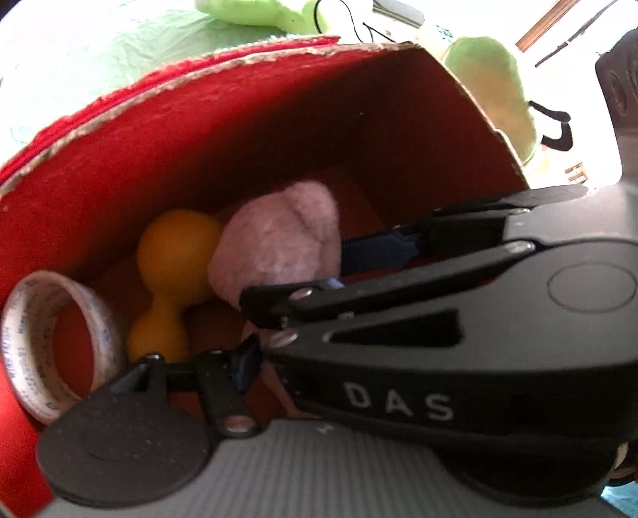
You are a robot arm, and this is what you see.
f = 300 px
Input: Distance of pixel (467, 461) from the lens (millimeters)? Number only.
Output: 45
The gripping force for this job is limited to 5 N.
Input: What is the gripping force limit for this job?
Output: 5 N
Input: camera to pixel (115, 81) distance pls
(Unit: millimeters) Number only.
Output: 201
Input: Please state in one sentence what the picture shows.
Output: The picture shows a dark gripper at a pink plush object inside a red box, alongside a roll of tape and an orange-yellow object.
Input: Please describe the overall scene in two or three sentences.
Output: A black and grey gripper marked "DAS" reaches into a red, open-topped box that holds a pink plush object, an orange-yellow object with two rounded ends and a roll of tape. Outside the box, a pale green surface and green, soft-looking objects are visible in a brightly lit background.
Input: Estimate how far from the lens the yellow dumbbell-shaped toy located at (172, 274) is. (Unit: millimeters) Number only.
Output: 138
Input: If I'm looking through this camera, how far away is pixel (103, 348) (millimeters)? Number only.
Output: 113
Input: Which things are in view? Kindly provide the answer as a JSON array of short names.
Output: ["gripper", "red box", "pink plush object", "orange-yellow object with rounded ends", "roll of tape", "green soft-looking objects", "pale green surface"]
